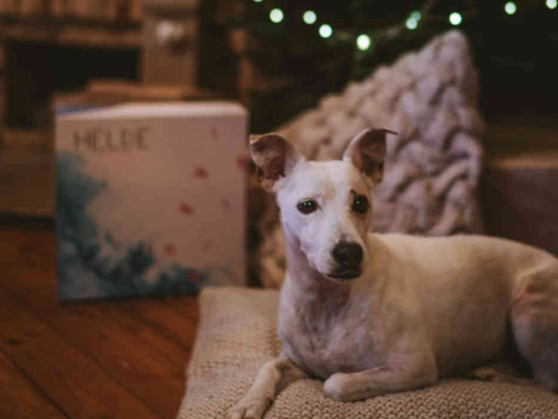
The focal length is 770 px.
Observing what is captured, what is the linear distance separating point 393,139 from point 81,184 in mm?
1041

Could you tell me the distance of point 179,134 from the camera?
2.58 metres

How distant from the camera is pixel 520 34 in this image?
10.2 ft

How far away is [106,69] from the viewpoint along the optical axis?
16.6ft

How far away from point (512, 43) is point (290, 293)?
1.89 metres

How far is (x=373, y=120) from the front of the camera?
2615mm

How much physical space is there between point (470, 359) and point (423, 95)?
3.37 ft

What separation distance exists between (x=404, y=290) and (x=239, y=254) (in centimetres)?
105

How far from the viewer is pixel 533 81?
387cm

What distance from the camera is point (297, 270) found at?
5.56 feet

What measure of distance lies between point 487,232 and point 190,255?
3.37 ft

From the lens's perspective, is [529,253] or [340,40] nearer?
[529,253]

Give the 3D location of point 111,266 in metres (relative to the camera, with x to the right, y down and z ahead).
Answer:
(-0.56, 0.19, 2.61)

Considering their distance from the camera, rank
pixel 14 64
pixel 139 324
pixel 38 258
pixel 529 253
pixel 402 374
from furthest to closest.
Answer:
pixel 14 64 > pixel 38 258 > pixel 139 324 > pixel 529 253 > pixel 402 374

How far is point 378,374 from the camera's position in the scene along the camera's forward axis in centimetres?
166

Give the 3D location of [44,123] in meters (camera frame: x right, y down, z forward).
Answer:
(-1.51, -0.55, 4.97)

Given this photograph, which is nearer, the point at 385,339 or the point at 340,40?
the point at 385,339

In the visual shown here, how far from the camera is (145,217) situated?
8.53ft

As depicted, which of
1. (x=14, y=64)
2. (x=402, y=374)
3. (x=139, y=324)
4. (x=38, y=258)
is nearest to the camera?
(x=402, y=374)

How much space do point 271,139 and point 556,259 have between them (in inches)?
32.8

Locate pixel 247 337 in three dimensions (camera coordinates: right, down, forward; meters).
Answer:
(-0.08, 0.35, 2.08)

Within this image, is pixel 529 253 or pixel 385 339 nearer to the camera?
pixel 385 339

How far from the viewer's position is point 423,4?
2.89 metres
